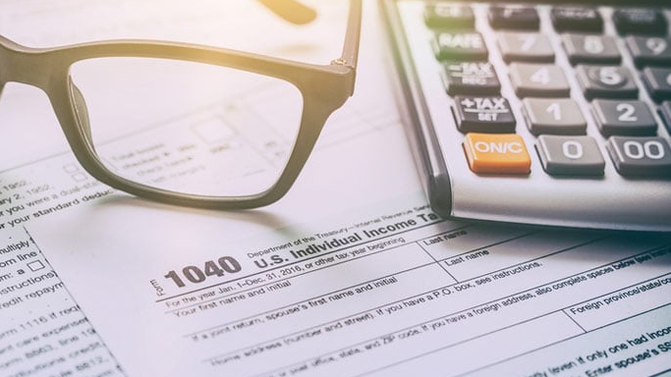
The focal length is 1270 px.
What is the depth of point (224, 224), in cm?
27.7
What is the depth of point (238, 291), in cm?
26.0
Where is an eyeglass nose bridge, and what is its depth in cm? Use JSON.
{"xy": [27, 65], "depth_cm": 27.7}
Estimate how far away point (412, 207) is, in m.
0.284
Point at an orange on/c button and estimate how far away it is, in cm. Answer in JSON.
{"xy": [496, 153], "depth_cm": 27.9}
